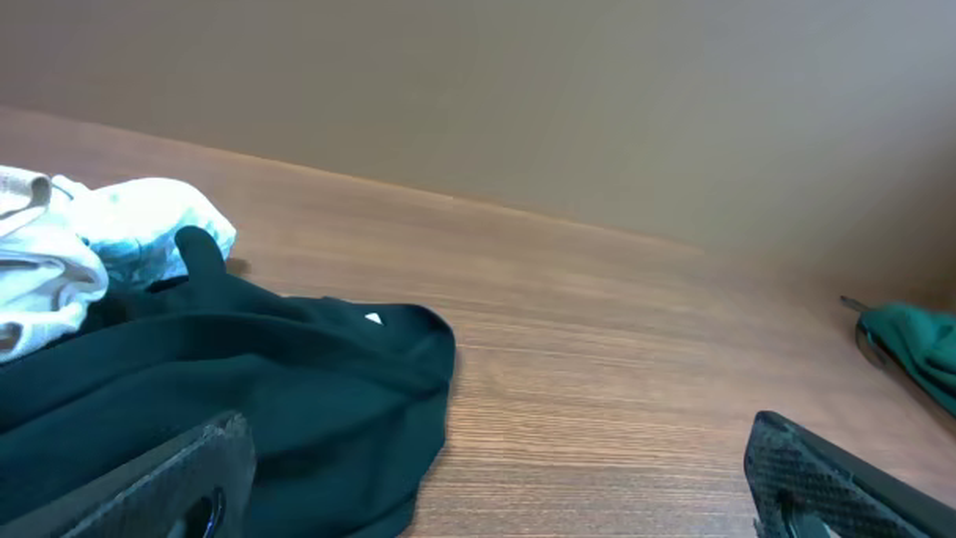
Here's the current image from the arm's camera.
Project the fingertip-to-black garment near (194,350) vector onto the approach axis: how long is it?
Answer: Approx. 96 millimeters.
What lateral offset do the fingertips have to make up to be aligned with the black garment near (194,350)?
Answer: 124 millimeters to the left.
